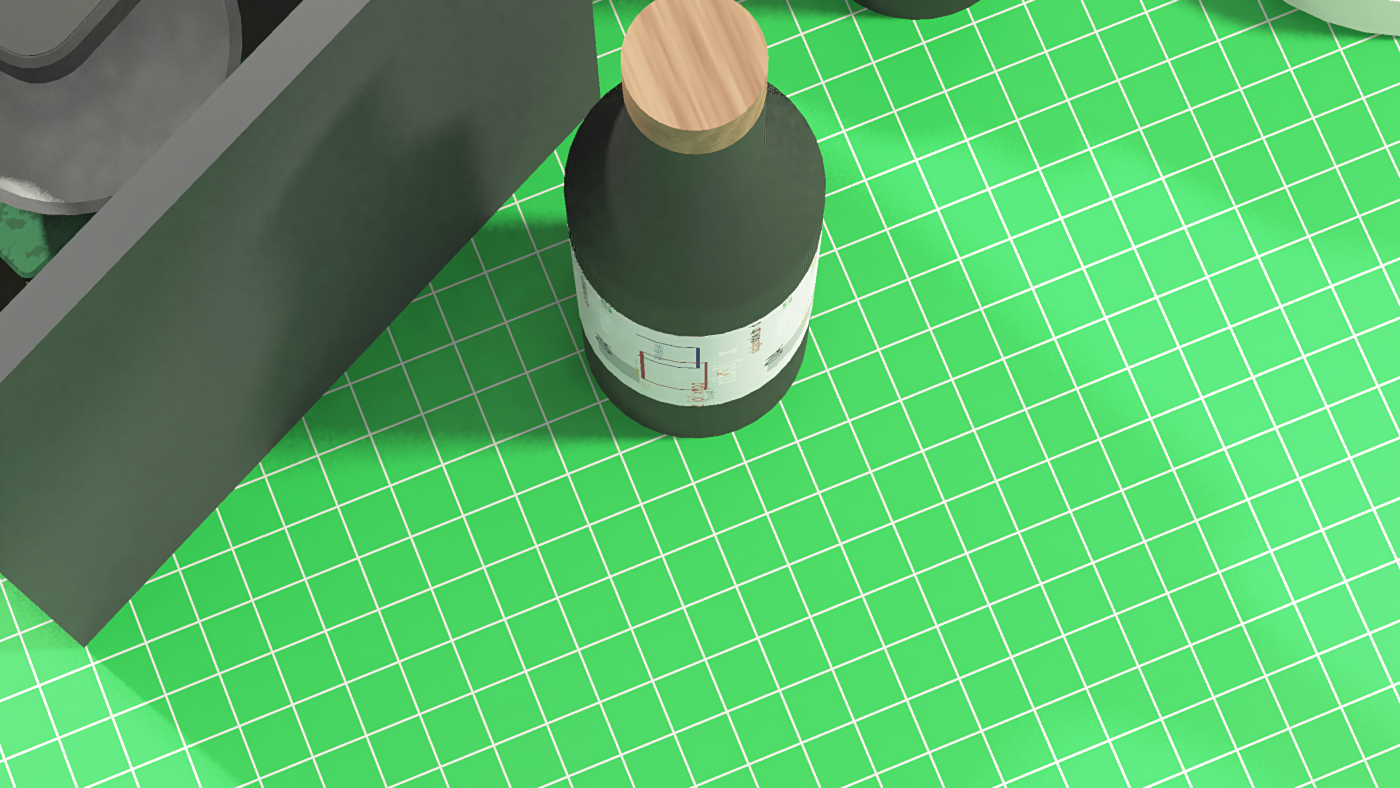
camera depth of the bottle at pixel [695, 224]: 78.5 centimeters
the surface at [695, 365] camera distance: 86.6 centimeters
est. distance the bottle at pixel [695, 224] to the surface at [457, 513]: 18.5 centimeters
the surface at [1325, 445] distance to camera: 94.9 centimeters
